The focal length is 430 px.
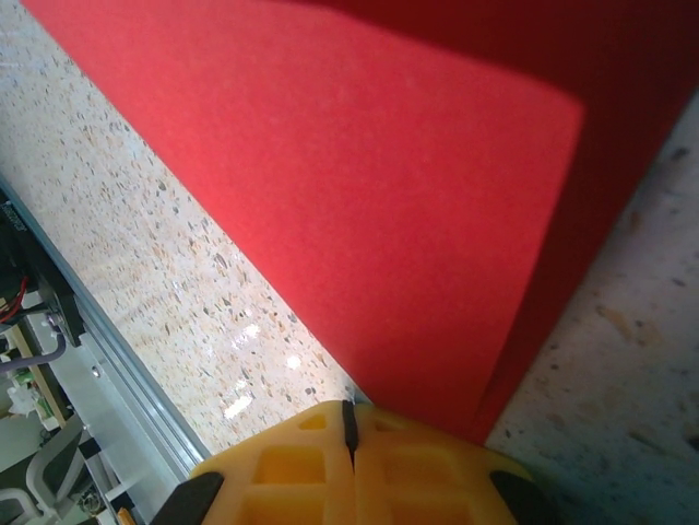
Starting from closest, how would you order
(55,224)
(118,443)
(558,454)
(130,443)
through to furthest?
(558,454), (55,224), (130,443), (118,443)

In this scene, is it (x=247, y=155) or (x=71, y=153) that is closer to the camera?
(x=247, y=155)

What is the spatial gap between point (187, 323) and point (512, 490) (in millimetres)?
124

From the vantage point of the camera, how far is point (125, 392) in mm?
294

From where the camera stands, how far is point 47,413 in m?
2.213

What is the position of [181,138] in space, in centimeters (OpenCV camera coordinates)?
(-3.8, -2.9, 9.4)

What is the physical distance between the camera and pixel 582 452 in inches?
2.24

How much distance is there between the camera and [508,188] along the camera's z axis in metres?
0.048

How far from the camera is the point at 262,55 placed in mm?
66

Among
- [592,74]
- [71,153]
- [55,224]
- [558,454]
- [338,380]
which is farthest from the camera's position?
[55,224]

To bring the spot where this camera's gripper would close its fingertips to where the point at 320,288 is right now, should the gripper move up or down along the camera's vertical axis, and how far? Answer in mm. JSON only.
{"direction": "up", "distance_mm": 31}

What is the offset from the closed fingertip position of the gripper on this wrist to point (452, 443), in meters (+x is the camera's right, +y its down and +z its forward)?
(0.015, -0.005, -0.023)

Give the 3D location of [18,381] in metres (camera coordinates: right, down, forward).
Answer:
(-1.674, 0.574, 2.126)

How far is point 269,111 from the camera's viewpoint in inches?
2.76

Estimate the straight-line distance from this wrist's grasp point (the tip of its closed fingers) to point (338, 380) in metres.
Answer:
0.011

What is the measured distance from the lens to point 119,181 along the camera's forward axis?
14.5cm

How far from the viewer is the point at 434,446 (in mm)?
70

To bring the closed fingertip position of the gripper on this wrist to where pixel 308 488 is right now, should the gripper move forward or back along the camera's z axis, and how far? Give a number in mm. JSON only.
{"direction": "back", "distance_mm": 35}

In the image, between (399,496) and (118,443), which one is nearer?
(399,496)

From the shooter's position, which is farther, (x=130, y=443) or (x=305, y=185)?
(x=130, y=443)

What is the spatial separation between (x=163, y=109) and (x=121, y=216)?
78 mm

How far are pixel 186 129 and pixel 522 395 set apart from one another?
0.270ft

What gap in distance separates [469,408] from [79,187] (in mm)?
189

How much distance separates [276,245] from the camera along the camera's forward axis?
0.085 metres

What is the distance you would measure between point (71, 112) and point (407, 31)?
0.154 metres

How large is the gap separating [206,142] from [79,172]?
0.401 ft

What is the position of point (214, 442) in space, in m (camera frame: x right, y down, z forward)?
(-0.060, 0.078, 0.188)
